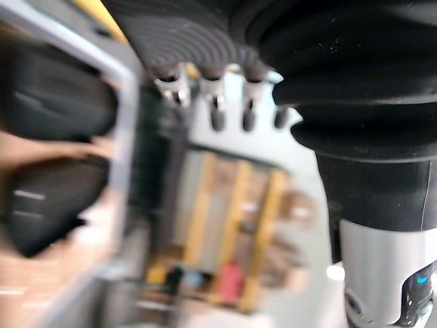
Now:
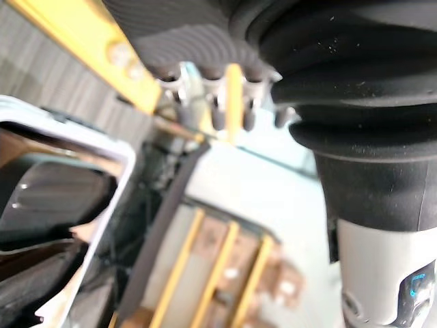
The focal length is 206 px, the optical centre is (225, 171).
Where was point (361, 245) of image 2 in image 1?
on the gripper
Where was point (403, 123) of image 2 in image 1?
on the gripper
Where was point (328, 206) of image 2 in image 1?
on the gripper
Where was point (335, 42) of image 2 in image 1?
on the gripper
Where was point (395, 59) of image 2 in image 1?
on the gripper
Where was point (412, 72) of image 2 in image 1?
on the gripper
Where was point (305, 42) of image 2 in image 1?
on the gripper
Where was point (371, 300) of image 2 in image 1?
on the gripper
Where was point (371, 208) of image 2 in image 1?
on the gripper
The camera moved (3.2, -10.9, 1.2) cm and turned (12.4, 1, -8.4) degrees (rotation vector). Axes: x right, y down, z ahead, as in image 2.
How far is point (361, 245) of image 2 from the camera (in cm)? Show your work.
Same point in image 1: it moves with the camera, so can't triangulate
Depth by eye: about 7.7 cm
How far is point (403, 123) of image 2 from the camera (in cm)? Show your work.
Same point in image 1: it moves with the camera, so can't triangulate
Depth by eye: about 5.4 cm
